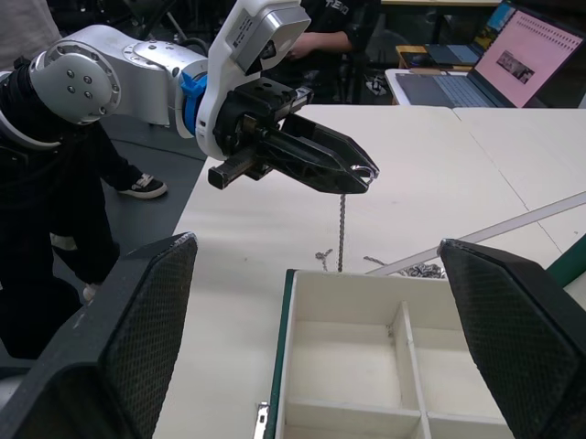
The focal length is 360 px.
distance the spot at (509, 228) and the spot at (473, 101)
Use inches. About 36.2 inches.
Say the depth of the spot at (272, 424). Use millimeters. About 183 millimeters.
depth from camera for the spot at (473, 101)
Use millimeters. About 985 millimeters.
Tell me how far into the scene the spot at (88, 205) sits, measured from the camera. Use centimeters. About 92.6 centimeters.
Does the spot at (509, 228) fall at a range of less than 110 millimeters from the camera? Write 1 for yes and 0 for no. 0
